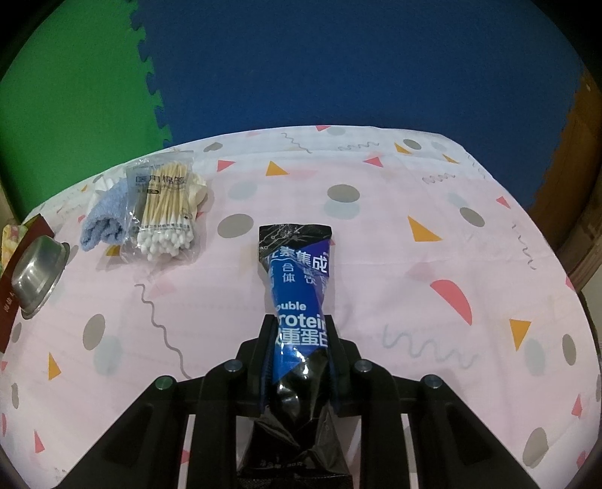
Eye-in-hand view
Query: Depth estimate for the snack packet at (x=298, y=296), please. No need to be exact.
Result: 4 in
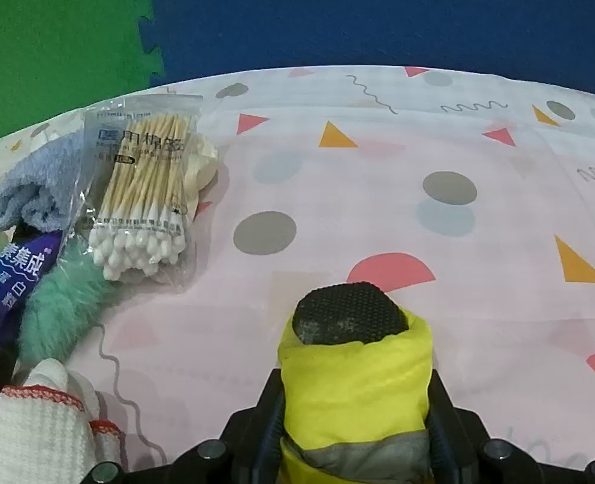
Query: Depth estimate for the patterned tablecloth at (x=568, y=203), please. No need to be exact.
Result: 7 in
